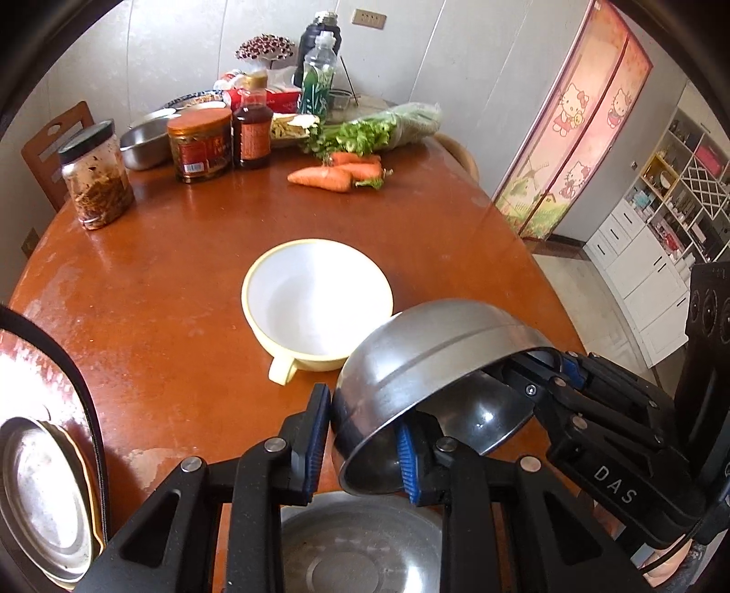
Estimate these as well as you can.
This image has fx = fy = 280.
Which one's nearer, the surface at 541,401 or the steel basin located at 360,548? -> I'd say the surface at 541,401.
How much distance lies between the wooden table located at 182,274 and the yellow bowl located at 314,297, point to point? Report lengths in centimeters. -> About 14.3cm apart.
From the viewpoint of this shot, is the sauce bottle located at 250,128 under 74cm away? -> yes
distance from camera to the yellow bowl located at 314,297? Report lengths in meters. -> I'd say 0.245m.
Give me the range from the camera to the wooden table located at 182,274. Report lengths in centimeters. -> It's roughly 24.0cm from the lens.
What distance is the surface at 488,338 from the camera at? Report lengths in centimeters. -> That's 8.7cm.
